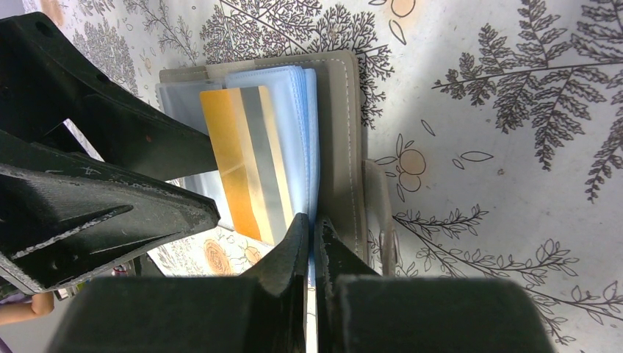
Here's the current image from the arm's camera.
Q1. Looking at this photo, would you say the surface at (x=379, y=141) is nearer to the camera than the surface at (x=605, y=43)?
A1. No.

Q2. In this picture, how far from the camera is the card holder at pixel (x=341, y=147)?
A2. 5.1 inches.

Q3. Check whether the surface at (x=128, y=37) lies at a greater depth than the surface at (x=455, y=154).
A3. Yes.

Q4. Distance of the surface at (x=42, y=54) from the lens?
A4. 5.9 inches.

